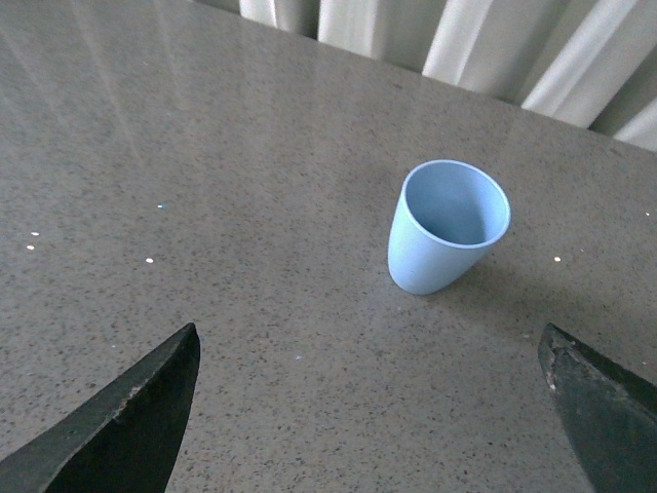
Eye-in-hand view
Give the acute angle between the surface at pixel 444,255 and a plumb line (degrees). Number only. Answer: 8
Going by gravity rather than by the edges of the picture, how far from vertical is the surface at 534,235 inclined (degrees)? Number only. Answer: 90
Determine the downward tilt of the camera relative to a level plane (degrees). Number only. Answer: 56
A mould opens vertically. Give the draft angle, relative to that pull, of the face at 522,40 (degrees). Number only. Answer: 4
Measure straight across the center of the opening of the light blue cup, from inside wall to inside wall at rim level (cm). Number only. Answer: 7.4
